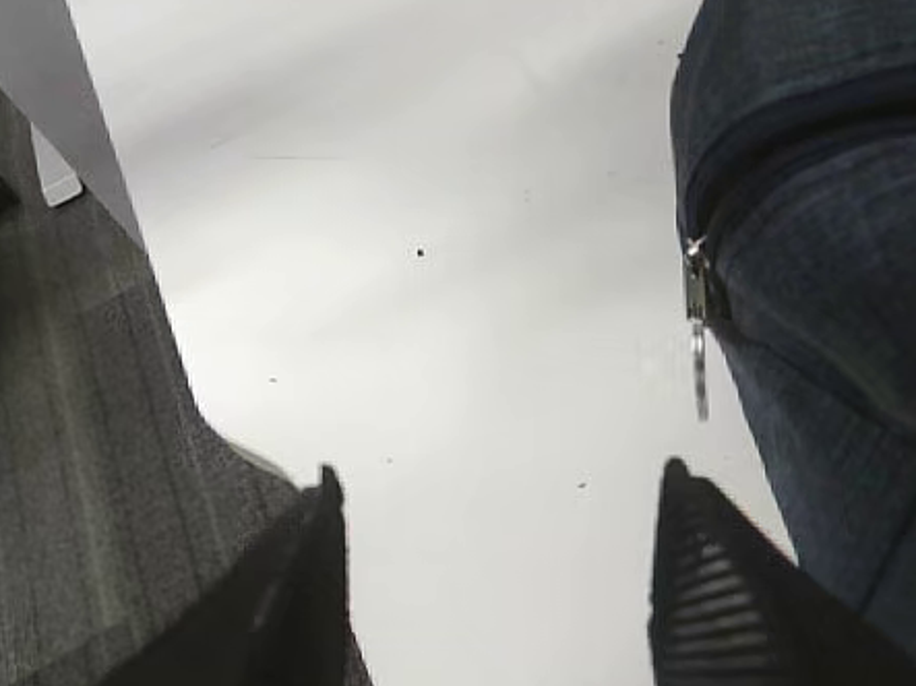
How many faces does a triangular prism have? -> A triangular prism has five faces.
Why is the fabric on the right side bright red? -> It isn't red; it's dark blue.
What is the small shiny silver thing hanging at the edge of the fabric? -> A zipper pull.
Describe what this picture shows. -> Two dark gripper fingers reach over a white, lightly marked surface, with dark blue fabric with a zipper on the right and grey fabric on the left.
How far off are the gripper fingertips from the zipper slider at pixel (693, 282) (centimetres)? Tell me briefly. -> approx 11.2 cm
